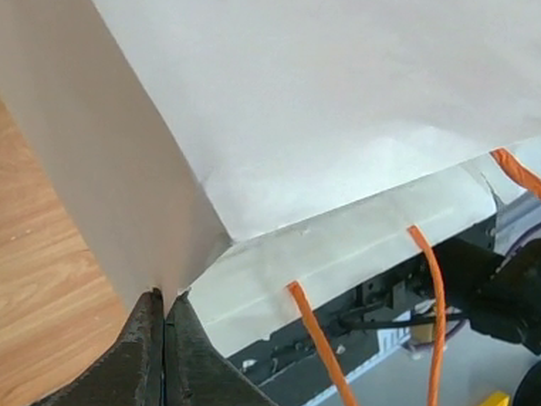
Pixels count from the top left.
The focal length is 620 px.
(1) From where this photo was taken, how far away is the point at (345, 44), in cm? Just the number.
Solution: 12.7
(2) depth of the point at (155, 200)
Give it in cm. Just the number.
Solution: 11.7
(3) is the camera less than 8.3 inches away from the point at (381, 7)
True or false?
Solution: True
